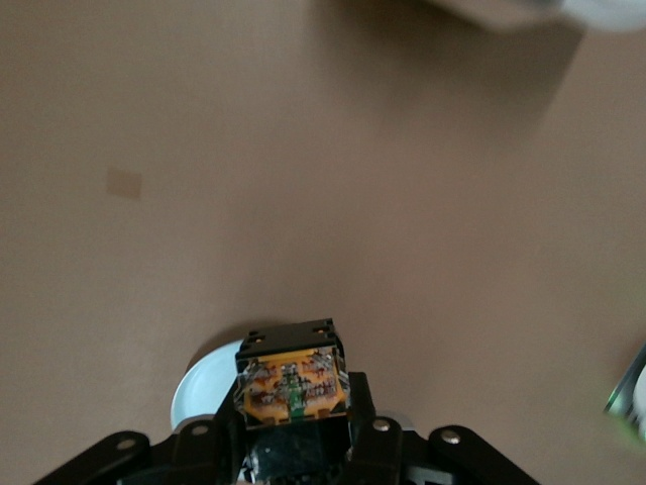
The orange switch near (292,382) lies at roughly 0.13 meters from the camera.
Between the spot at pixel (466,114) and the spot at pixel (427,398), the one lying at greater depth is the spot at pixel (427,398).
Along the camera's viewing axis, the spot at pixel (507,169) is 0.40 meters out.
